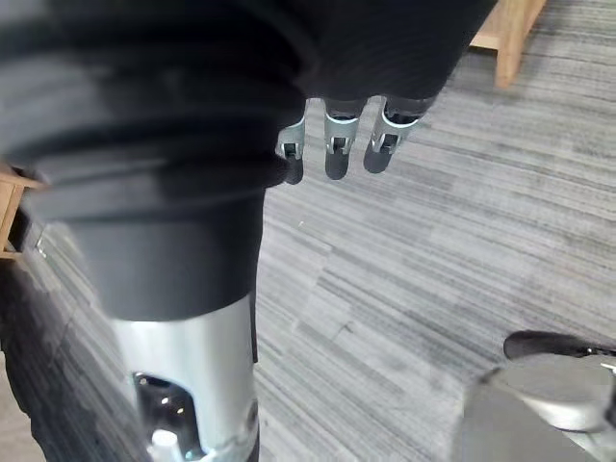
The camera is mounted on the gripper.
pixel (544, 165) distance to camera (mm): 545
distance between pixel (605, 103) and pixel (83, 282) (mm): 1741
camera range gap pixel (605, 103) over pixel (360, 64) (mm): 442
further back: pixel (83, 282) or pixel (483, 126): pixel (83, 282)
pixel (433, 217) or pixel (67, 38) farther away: pixel (433, 217)
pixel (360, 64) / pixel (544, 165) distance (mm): 660
